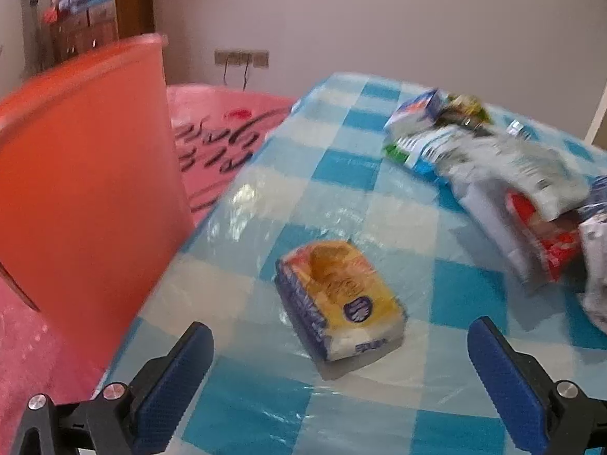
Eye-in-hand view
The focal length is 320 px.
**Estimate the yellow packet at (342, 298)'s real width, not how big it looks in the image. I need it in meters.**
0.055

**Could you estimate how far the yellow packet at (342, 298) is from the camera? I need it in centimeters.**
18.0

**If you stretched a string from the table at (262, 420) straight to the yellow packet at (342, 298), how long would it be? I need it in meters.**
0.082

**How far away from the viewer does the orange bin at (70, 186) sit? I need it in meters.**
0.115

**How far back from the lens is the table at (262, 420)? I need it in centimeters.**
13.8

